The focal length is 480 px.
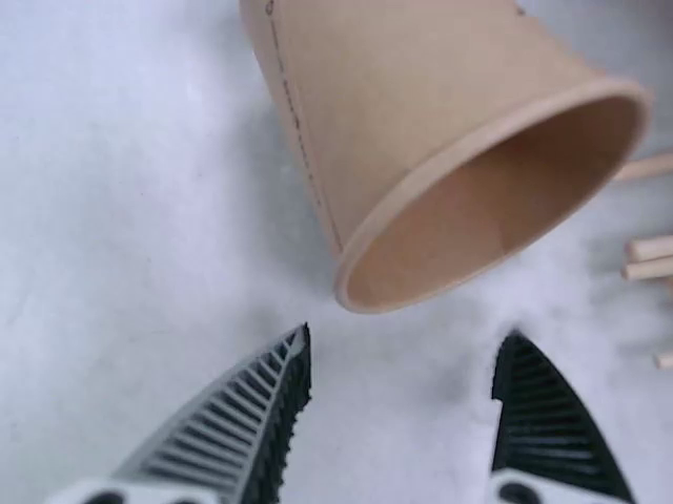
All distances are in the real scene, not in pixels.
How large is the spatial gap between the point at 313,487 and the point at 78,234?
0.117m

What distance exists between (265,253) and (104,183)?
63 mm

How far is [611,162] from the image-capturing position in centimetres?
11.2

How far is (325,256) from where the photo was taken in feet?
0.526

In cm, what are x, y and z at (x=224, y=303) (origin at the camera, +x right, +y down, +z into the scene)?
(-3.4, 1.9, 16.1)

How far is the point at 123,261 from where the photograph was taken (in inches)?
6.53

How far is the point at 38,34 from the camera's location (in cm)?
17.6

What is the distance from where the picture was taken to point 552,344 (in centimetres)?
15.0

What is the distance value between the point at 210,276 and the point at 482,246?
0.088 meters

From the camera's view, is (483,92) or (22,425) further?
(22,425)

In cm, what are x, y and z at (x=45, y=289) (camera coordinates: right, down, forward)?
(-9.8, 1.5, 16.9)

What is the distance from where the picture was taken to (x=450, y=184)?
145 millimetres

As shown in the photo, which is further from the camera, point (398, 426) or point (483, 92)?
point (398, 426)

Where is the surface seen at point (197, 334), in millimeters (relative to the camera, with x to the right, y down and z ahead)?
(-43, 30, 161)

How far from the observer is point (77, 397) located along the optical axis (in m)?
0.165

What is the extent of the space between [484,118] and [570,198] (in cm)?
6.2

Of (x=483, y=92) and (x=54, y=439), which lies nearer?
(x=483, y=92)

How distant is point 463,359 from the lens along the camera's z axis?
15.3cm

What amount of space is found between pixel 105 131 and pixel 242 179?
5.2cm

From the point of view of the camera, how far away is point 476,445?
15.0 cm

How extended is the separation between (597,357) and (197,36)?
0.555 ft
